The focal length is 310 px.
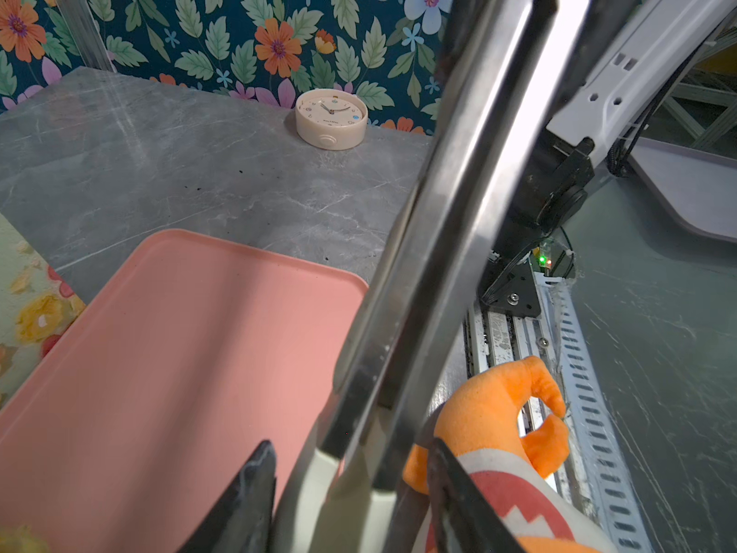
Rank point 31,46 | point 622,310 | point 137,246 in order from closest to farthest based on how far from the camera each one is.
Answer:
point 137,246, point 622,310, point 31,46

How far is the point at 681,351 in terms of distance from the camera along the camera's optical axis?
0.383m

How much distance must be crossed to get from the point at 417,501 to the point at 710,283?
20.39 inches

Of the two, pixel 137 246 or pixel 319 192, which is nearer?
pixel 137 246

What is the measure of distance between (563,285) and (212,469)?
1.422ft

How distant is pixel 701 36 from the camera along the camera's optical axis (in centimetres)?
25.4

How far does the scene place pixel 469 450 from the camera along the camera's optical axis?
0.220 m

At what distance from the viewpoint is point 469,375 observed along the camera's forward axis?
0.334 meters

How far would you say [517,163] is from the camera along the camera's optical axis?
66 millimetres

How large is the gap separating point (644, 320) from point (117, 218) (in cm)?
66.8

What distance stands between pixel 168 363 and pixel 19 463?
112mm

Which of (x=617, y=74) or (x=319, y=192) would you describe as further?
(x=319, y=192)

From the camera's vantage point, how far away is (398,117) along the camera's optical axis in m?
0.641

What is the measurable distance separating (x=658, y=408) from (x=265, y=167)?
0.557 m

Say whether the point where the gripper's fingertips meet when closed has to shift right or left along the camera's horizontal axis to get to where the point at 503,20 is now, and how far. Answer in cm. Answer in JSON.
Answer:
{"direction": "right", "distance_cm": 3.2}

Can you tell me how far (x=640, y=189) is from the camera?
588 millimetres

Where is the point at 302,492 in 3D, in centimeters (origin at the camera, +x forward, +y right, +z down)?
(6.9, -1.5, 4.6)

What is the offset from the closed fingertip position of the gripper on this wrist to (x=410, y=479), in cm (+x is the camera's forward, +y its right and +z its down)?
(15.4, 3.9, 10.0)

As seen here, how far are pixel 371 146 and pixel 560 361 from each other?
0.414 metres

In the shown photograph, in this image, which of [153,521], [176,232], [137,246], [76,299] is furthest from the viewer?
[176,232]

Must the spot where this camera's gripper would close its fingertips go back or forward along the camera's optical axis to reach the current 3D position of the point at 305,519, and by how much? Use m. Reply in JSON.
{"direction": "back", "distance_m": 0.024}

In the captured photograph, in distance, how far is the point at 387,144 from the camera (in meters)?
0.557

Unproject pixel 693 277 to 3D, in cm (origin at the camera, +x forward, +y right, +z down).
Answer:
(46.6, 46.4, 0.1)

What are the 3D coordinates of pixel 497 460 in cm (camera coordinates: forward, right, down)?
(20.9, 8.5, 11.5)

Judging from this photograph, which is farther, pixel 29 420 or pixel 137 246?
pixel 137 246

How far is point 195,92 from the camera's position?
566mm

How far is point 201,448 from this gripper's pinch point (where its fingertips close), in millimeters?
214
